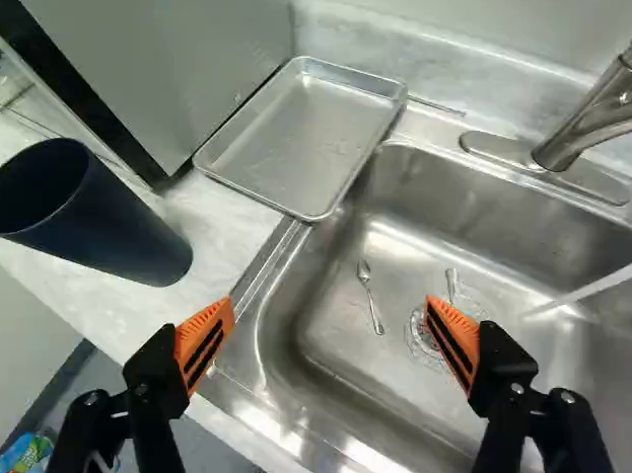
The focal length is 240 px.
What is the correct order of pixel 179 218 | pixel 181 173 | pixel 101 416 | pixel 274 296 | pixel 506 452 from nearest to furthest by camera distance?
pixel 506 452
pixel 101 416
pixel 274 296
pixel 179 218
pixel 181 173

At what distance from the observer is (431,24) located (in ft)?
1.239

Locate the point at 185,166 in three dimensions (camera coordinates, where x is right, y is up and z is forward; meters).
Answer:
(-0.209, 0.111, 0.395)

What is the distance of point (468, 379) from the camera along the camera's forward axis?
117 mm

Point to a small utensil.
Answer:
(451, 283)

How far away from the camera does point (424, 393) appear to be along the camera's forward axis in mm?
410

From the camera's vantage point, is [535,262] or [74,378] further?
[74,378]

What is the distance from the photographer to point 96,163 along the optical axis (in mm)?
187

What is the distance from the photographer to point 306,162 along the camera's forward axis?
1.267ft

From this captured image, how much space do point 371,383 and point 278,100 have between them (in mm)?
546

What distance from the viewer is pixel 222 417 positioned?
24.2 centimetres

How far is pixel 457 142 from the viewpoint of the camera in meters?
0.390

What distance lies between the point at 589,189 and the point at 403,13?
0.396m

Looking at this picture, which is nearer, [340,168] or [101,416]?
[101,416]

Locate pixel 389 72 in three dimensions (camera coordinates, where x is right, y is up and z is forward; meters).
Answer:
(0.133, 0.299, 0.440)

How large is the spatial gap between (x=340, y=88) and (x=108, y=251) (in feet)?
1.470

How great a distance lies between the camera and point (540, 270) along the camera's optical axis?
1.406ft

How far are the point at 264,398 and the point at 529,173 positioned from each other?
474 mm
